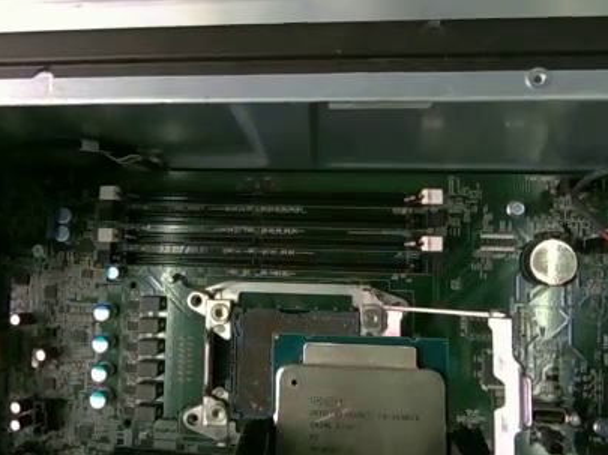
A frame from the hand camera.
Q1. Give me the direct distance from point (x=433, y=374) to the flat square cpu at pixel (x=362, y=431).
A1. About 0.022 meters.

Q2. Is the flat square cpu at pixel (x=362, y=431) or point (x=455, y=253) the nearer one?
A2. It looks like the flat square cpu at pixel (x=362, y=431) is nearer.

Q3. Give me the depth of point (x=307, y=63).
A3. Estimated at 0.137 meters.

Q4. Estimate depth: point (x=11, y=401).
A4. 0.278 meters.

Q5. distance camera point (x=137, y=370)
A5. Maybe 0.274 meters.

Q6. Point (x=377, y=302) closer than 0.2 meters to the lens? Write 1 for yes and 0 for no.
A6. 0

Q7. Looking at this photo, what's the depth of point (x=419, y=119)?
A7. Maybe 0.194 meters.

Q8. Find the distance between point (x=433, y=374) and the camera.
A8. Approximately 0.149 meters.

